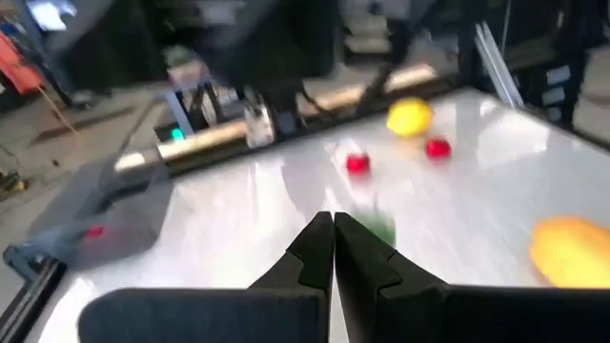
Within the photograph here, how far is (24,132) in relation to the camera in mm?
4014

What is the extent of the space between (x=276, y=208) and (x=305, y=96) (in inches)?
9.87

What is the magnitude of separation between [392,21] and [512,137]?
0.375 metres

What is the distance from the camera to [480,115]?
49.4cm

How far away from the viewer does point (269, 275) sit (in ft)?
0.205

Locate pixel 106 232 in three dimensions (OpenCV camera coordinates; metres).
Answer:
(-0.255, 0.075, 0.389)

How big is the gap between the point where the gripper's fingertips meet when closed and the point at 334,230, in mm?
19

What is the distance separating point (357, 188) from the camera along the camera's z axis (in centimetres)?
42.3

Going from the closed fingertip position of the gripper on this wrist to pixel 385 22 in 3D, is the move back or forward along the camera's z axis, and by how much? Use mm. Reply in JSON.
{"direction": "forward", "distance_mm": 43}

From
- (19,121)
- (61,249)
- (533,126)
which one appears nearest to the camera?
(61,249)

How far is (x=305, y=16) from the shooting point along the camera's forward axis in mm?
121

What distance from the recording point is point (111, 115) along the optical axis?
13.475 feet

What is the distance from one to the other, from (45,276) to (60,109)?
17.807 ft

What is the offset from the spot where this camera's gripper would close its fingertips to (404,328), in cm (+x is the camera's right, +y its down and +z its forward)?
(0.5, 0.5, -6.1)

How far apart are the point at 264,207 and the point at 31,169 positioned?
396.9 centimetres

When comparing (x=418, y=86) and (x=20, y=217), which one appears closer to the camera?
(x=418, y=86)

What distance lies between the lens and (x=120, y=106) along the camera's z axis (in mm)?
4356

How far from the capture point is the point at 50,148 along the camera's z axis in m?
3.592

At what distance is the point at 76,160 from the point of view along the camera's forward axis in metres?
3.120

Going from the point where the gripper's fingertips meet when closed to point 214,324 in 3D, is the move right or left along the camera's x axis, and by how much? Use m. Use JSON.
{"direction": "left", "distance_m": 0.021}

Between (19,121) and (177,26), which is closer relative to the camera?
(177,26)

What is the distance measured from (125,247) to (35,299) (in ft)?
0.369

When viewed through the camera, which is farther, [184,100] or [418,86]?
[184,100]

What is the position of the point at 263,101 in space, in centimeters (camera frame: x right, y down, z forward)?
(-7.8, -13.0, 55.4)

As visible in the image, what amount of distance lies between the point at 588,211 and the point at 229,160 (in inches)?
19.82

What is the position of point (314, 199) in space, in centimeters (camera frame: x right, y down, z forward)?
(1.0, 3.5, 42.5)

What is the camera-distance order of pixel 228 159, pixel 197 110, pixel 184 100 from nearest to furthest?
pixel 228 159 → pixel 184 100 → pixel 197 110
